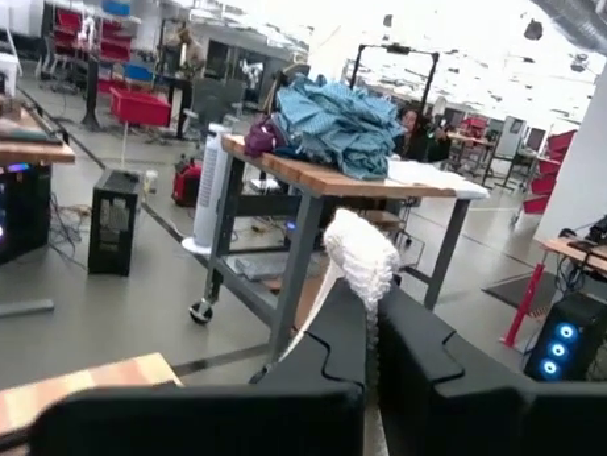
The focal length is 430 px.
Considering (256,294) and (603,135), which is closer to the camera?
(256,294)

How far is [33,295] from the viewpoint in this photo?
2246 mm

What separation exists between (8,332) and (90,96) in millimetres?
4107

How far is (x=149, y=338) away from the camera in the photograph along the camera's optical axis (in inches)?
83.80

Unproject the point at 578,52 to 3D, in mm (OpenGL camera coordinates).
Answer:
(3401, 2171, -5102)

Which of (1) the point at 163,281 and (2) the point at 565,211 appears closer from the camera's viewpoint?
(1) the point at 163,281

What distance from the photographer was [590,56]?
506.8 cm

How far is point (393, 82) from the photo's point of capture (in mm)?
4456

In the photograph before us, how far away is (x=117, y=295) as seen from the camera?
7.940 feet

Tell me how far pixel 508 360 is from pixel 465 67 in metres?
3.971

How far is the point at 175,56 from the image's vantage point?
5.213m

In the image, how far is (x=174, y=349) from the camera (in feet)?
6.820

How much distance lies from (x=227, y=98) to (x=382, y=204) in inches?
110.32

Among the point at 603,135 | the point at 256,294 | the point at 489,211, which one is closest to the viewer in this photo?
the point at 256,294

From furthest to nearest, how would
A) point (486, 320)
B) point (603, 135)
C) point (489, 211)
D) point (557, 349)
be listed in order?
point (489, 211)
point (603, 135)
point (486, 320)
point (557, 349)

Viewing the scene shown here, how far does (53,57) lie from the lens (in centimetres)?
522.3

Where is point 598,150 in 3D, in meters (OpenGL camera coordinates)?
(3.328, 0.869, -4.655)

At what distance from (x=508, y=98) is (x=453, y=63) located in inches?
33.53

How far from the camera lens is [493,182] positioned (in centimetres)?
563.4

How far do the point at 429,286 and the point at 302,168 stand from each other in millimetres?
1298

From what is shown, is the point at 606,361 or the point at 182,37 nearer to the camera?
the point at 606,361

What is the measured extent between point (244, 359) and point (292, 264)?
27.84 inches

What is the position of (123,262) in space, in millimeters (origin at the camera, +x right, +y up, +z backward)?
(-1092, -212, -2622)
